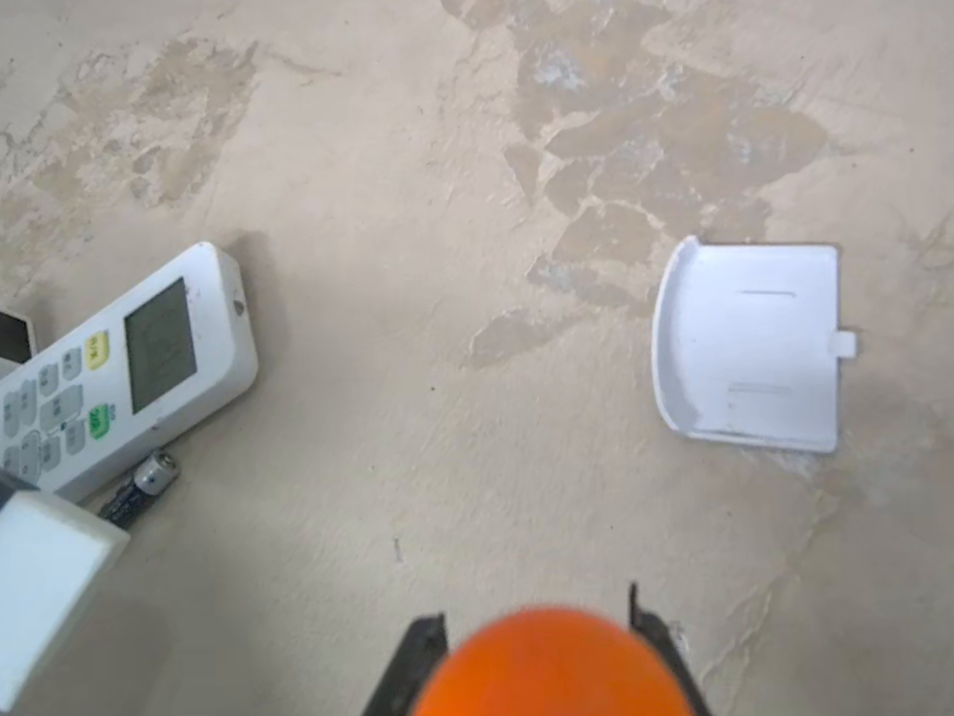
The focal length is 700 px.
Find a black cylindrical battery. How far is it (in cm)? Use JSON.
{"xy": [142, 487], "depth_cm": 22.2}
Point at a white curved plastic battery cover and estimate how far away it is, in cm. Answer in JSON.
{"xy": [748, 351], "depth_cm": 17.3}
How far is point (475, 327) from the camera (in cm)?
20.8
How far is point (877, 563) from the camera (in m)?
0.149
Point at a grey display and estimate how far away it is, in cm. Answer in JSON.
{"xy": [161, 339], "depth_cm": 23.1}
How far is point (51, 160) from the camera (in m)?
0.329
